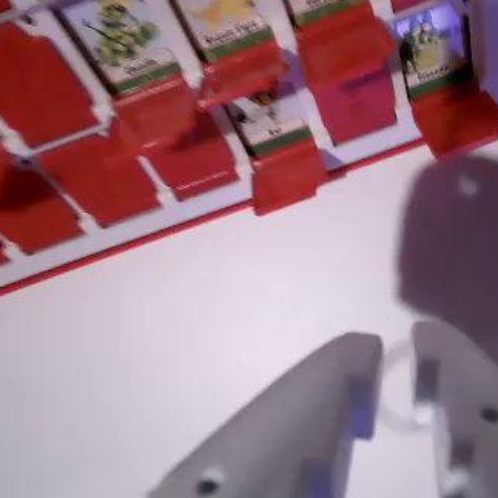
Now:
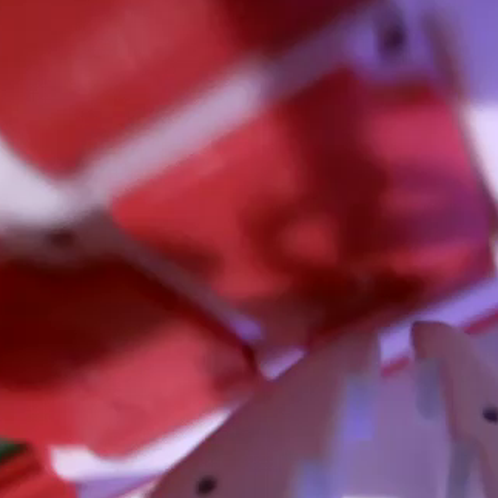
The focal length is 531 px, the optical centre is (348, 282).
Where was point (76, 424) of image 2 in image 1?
[336, 113]
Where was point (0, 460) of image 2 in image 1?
[283, 140]
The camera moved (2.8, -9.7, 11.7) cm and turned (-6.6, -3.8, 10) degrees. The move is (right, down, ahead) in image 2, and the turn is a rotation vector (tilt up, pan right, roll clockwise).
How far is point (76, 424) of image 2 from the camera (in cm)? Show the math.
Same point in image 1: (336, 113)
Lens distortion: small
Corrected for the turn = (336, 113) rotated by (6.6, 3.8, -10) degrees = (335, 45)
Shift in y = 45 - 424 = -379 px
Pixels from centre = 45 - 282 = -237 px
Depth = (focal length * move down - pixels from centre * move ahead) / shift = (531 * (-9.7) - (-237) * 11.7) / (-379) = (-5150.7 - (-2772.9)) / (-379) = -2377.8 / (-379) = 6.3 cm
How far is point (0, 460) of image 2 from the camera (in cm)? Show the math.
Same point in image 1: (283, 140)
Lens distortion: small
Corrected for the turn = (283, 140) rotated by (6.6, 3.8, -10) degrees = (287, 85)
Shift in y = 85 - 460 = -375 px
Pixels from centre = 85 - 282 = -197 px
Depth = (focal length * move down - pixels from centre * move ahead) / shift = (531 * (-9.7) - (-197) * 11.7) / (-375) = (-5150.7 - (-2304.9)) / (-375) = -2845.8 / (-375) = 7.6 cm
